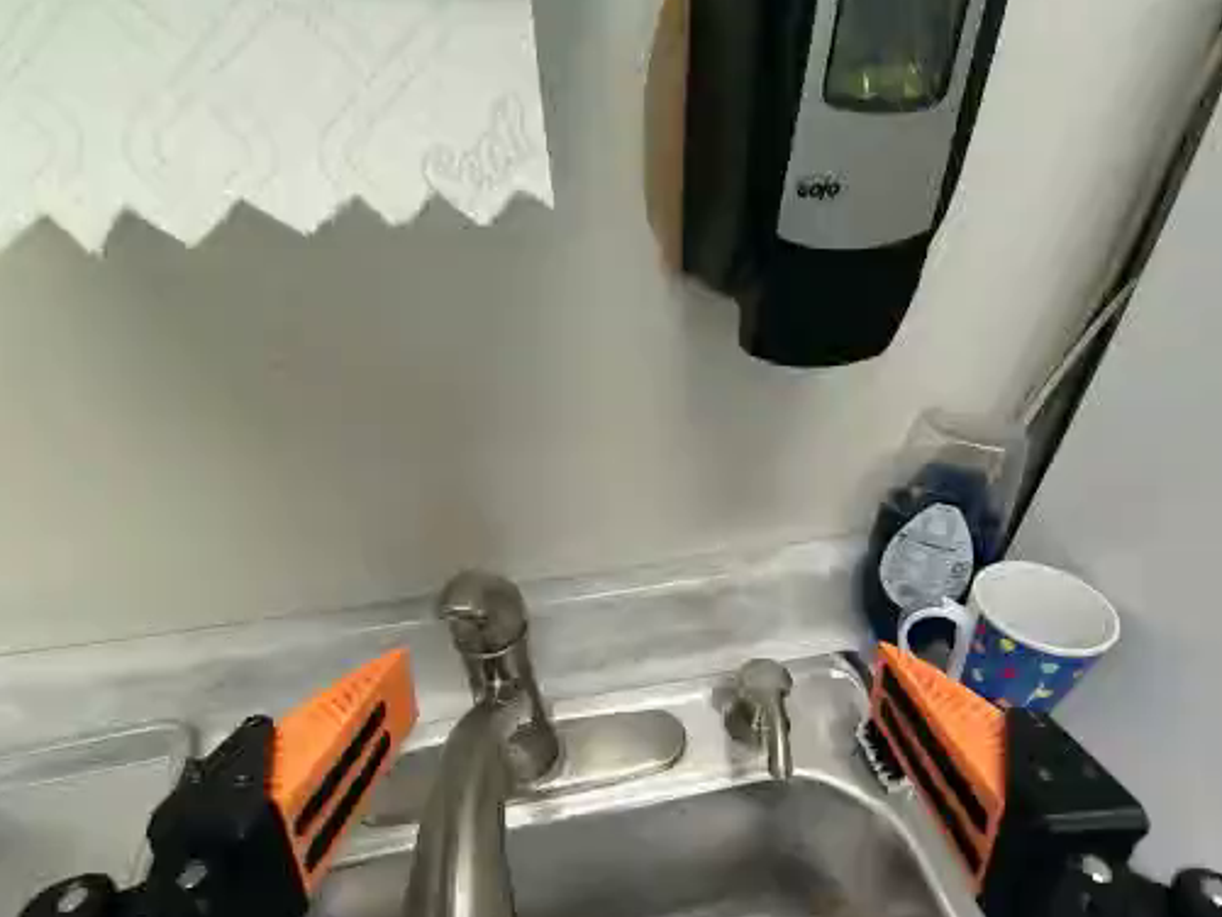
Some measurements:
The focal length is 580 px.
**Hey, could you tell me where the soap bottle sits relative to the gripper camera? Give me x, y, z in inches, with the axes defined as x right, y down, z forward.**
[8.8, 0.3, 17.0]

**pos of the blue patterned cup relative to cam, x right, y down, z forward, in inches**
[10.6, 2.7, 15.4]

